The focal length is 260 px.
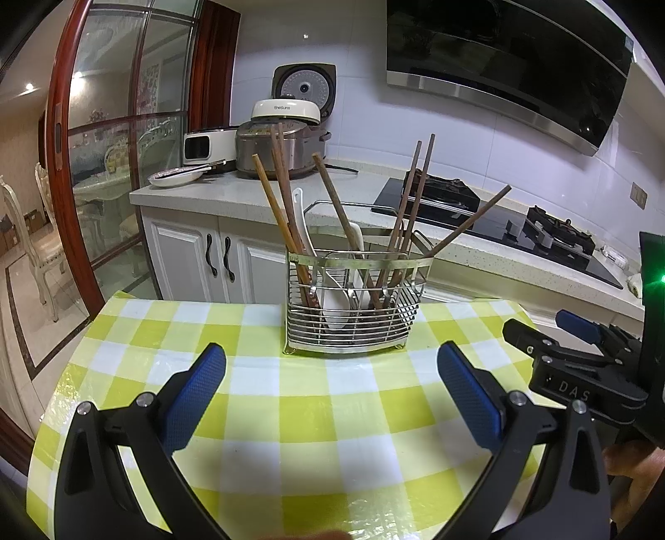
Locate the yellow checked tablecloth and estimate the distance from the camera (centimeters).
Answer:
(290,398), 25.6 centimeters

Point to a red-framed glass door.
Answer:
[83, 165]

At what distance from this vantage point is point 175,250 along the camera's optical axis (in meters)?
0.708

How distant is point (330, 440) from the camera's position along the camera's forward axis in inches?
8.54

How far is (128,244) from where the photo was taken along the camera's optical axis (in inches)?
31.48

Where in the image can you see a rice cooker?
(282,137)

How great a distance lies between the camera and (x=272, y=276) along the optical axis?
24.81 inches

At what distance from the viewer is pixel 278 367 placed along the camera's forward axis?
0.292m

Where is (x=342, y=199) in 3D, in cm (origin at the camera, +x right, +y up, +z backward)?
(2.5, 17.2, -57.9)

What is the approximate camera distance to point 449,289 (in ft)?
1.652

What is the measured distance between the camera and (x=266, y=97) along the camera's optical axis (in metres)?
0.922

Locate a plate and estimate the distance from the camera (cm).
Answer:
(174, 177), 63.5 cm

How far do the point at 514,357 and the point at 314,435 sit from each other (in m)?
0.327

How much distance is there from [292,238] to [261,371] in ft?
0.528

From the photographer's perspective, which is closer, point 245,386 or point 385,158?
point 245,386

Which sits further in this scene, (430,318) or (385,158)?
(385,158)

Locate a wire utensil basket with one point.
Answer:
(353, 303)

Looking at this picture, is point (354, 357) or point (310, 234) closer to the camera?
point (354, 357)

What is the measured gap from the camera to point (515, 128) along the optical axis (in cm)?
68.4

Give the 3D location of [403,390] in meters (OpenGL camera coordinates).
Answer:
(0.086, -0.140, -0.275)

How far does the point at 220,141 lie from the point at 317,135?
1.109ft

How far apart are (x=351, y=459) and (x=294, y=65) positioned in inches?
44.81
